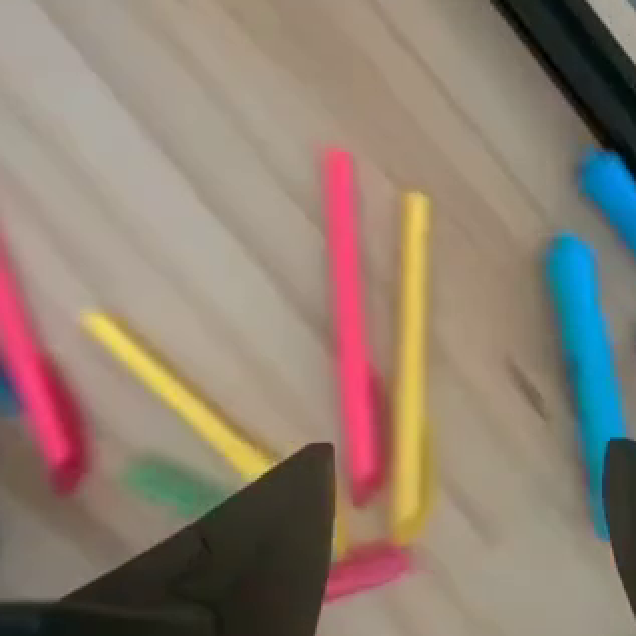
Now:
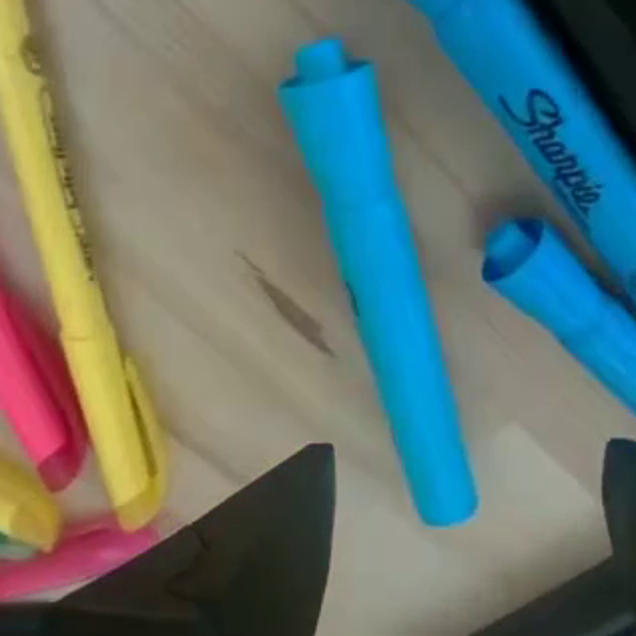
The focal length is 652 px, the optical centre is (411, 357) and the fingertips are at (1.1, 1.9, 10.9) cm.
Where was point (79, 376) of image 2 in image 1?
[398, 434]
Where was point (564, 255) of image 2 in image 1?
out of view
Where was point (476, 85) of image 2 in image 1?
out of view
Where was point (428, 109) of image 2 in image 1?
[613, 274]
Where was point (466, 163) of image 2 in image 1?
[633, 302]
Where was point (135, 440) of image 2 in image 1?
[420, 475]
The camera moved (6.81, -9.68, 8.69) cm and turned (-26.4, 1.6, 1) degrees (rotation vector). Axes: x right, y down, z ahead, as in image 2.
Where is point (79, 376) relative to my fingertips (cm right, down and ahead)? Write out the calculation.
In image 1: (398, 434)
Lens distortion: small
Corrected for the turn = (398, 434) rotated by (26.4, -1.6, -1) degrees = (377, 124)
Disparity in x = 377 - 79 = 298 px
Pixels from centre = 377 - 411 = -34 px
Depth = (focal length * move right - pixels from centre * move ahead) / disparity = (652 * 6.81 - (-34) * 8.69) / 298 = (4440.12 - (-295.46)) / 298 = 4735.58 / 298 = 15.9 cm
Right of the camera = (x - centre x) * depth / focal length = (79 - 411) * 15.9 / 652 = -8.1 cm
Down from the camera = (y - centre y) * depth / focal length = (376 - 357) * 15.9 / 652 = 0.5 cm
Offset = (right, down, depth) - fingertips = (-8.1, 0.5, 15.9) - (1.1, 1.9, 10.9) = (-9.2, -1.4, 5.0) cm
Would closing now pinch that exact spot? no
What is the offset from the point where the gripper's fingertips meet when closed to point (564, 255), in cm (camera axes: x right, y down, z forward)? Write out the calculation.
In image 1: out of view, so can't triangulate
Depth ≈ 14.0 cm
Right of the camera = (x - centre x) * depth / focal length = (564 - 411) * 14.0 / 652 = 3.3 cm
Down from the camera = (y - centre y) * depth / focal length = (255 - 357) * 14.0 / 652 = -2.2 cm
Offset = (right, down, depth) - fingertips = (3.3, -2.2, 14.0) - (1.1, 1.9, 10.9) = (2.2, -4.1, 3.1) cm
Would closing now pinch that exact spot? no
